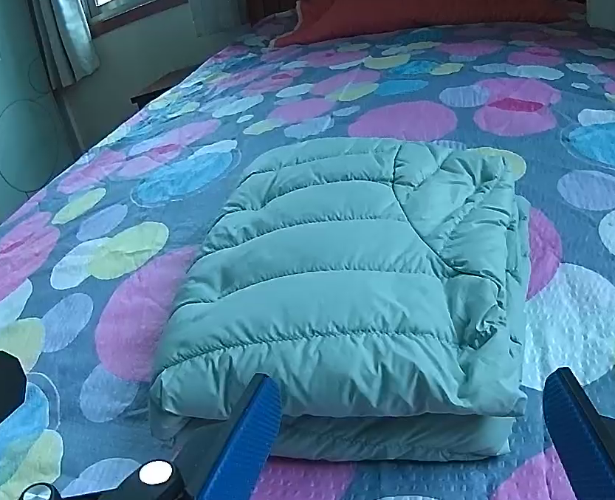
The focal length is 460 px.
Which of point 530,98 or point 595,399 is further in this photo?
point 530,98

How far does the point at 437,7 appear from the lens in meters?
1.276

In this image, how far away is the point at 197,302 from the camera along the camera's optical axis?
28.3 centimetres

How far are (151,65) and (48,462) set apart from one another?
224.1 centimetres

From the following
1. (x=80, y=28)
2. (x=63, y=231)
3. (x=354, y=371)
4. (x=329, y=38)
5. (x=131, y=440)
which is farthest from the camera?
(x=80, y=28)

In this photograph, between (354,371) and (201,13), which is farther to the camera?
(201,13)

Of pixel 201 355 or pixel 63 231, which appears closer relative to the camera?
pixel 201 355

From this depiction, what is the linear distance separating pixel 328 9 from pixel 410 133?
1174mm

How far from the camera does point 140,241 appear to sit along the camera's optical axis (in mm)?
503

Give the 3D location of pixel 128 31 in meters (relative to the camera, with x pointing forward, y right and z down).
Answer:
(2.059, -0.998, -1.120)

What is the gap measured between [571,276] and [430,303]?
0.167 metres

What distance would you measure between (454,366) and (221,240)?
194 mm

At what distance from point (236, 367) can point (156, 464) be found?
13.9 centimetres

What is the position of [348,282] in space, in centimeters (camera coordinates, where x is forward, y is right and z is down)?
(23.8, 2.2, 1.7)

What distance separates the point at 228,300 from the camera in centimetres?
25.5

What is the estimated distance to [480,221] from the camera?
10.91 inches

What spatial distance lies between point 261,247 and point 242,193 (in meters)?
0.103

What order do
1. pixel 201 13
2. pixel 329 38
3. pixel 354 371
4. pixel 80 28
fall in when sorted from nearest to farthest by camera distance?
pixel 354 371, pixel 329 38, pixel 201 13, pixel 80 28

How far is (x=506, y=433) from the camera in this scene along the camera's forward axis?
211mm

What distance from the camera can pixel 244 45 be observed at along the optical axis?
157.6 cm

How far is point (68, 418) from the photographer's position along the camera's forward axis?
0.316 metres

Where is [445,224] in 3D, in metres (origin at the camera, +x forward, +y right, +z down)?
(0.282, 0.089, -0.017)

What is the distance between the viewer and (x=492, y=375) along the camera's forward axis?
189mm
